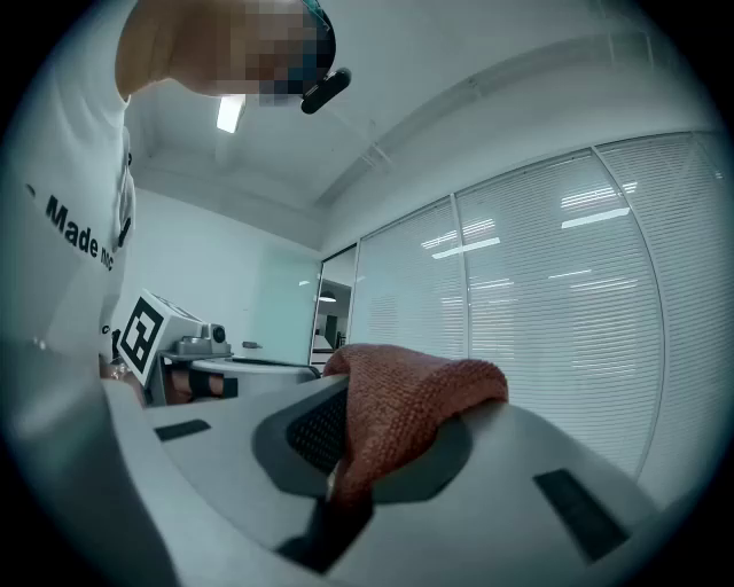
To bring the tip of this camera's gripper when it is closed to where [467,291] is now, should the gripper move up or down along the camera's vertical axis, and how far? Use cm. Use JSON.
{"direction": "up", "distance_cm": 4.9}

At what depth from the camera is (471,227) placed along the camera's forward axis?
977 millimetres

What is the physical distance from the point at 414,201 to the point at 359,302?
1.016m

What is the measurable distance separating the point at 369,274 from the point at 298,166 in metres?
1.750

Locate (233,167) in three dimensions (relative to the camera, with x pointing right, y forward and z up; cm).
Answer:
(-179.9, 167.1, 164.5)

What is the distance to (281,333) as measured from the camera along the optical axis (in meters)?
1.962

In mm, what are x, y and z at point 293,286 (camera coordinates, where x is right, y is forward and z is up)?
(-966, 2124, 64)

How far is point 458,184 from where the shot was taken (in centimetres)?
106.8

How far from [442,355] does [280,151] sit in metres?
2.691

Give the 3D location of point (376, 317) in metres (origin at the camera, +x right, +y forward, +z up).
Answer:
(0.070, 1.415, -0.215)

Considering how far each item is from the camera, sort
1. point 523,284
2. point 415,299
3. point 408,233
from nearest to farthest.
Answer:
point 523,284 → point 415,299 → point 408,233

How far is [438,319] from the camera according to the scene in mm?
1033

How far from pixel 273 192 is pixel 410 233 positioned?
1.990m

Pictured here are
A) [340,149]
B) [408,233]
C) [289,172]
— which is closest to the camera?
[408,233]

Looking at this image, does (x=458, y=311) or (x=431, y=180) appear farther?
(x=431, y=180)

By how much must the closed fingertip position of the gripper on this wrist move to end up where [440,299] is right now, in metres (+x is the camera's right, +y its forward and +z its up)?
(0.469, 0.946, -0.003)

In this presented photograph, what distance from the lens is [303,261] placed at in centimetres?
224.5

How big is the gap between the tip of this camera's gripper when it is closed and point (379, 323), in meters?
1.295

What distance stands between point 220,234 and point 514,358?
9.057 ft

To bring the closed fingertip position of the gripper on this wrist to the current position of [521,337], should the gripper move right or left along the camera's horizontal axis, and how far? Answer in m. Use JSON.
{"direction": "right", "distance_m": 0.751}

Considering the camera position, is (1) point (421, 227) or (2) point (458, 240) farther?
(1) point (421, 227)

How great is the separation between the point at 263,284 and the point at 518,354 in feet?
7.740

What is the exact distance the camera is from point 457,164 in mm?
1091

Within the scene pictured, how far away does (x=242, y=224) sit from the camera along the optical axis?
1757 mm

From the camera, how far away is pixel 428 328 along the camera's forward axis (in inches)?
42.07

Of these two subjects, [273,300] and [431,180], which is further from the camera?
[273,300]

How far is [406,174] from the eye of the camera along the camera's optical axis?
1.476 metres
